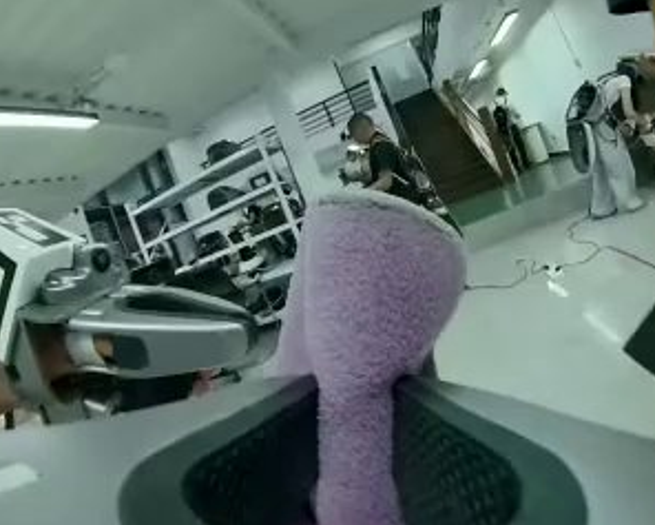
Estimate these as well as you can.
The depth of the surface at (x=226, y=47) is 309.5 cm.
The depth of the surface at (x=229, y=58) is 334.7 cm.
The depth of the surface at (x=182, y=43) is 272.1 cm.
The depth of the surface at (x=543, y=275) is 220.3 cm.
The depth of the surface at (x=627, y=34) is 216.2 cm.
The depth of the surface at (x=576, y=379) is 119.8 cm.
